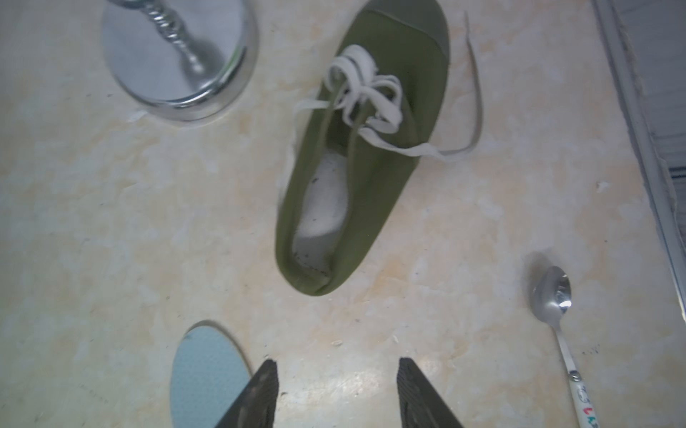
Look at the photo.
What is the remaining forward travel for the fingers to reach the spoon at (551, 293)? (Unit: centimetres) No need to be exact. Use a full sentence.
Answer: The along-axis distance from the fingertips to the spoon at (551, 293) works out to 10 cm.
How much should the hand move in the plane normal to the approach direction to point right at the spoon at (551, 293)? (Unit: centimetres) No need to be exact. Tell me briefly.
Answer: Move 19 cm right and 6 cm down.
